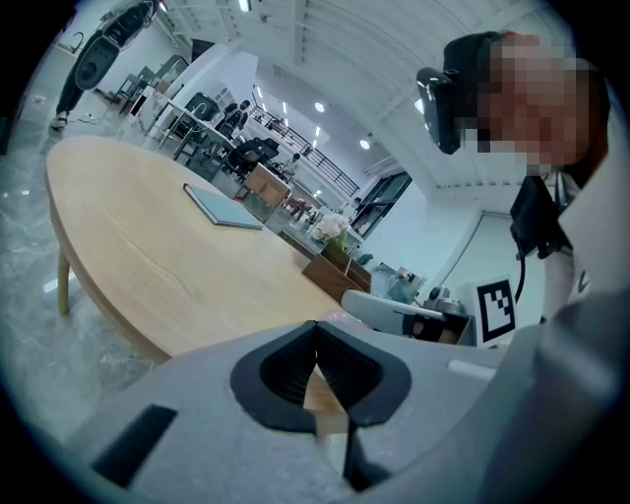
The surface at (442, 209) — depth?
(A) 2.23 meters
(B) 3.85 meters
A
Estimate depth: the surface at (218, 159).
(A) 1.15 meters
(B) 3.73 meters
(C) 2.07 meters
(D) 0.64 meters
C
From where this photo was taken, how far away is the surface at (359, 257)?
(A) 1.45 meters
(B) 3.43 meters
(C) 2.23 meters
B
